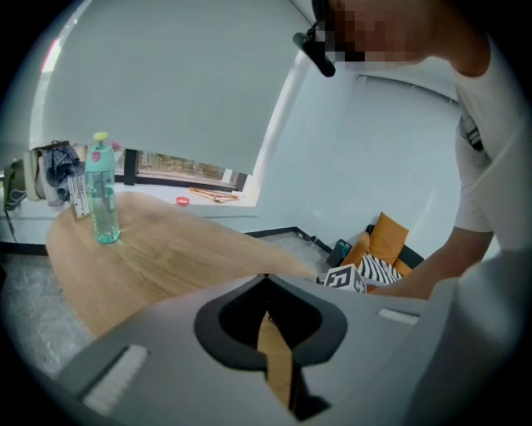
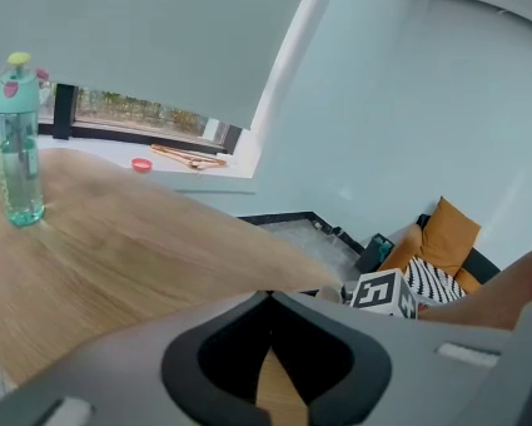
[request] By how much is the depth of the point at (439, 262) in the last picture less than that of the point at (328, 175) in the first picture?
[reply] 0.55 m
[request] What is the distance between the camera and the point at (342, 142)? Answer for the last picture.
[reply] 1.43 m
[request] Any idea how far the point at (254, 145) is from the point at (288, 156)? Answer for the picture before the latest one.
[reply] 0.31 m
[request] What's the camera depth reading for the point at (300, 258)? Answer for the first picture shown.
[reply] 1.36 m
